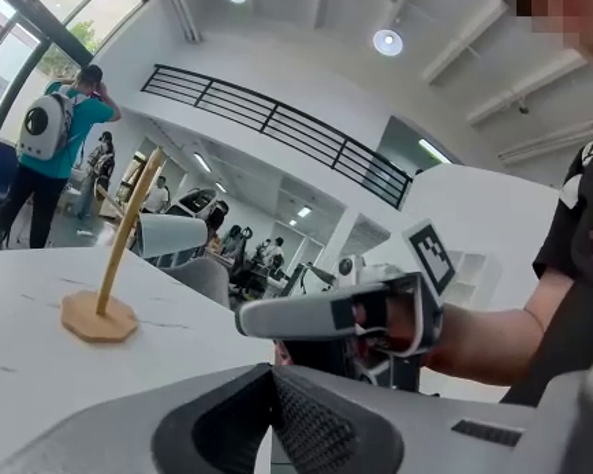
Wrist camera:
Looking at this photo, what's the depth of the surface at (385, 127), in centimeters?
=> 401.7 cm
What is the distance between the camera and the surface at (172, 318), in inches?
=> 16.9 in
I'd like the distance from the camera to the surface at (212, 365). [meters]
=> 0.353 m
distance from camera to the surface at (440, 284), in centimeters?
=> 14.5 cm
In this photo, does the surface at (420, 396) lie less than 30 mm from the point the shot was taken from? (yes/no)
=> no
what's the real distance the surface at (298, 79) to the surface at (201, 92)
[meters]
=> 1.976 m
